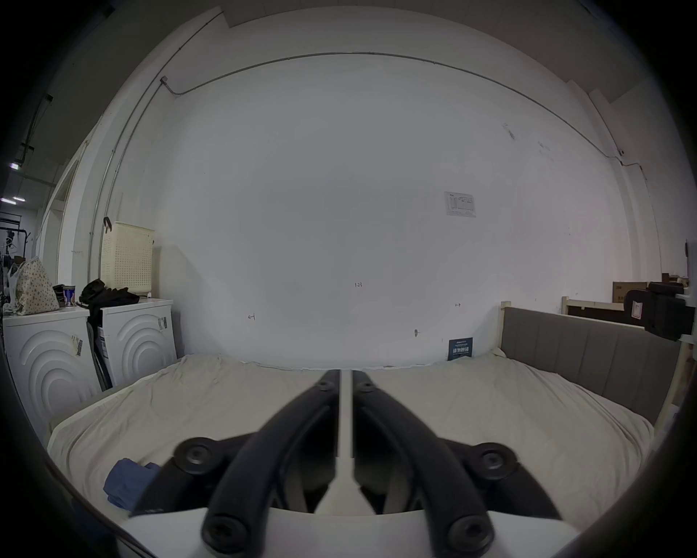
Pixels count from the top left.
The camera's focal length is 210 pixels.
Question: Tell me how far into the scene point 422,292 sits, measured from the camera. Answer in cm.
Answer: ~116.3 cm

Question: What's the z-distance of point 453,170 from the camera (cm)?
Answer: ~117.0 cm

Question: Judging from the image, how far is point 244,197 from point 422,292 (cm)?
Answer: ~126.4 cm

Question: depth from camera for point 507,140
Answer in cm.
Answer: ~117.3 cm

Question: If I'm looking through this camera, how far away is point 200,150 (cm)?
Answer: ~117.0 cm

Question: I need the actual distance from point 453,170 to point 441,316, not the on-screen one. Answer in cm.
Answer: ~97.8 cm

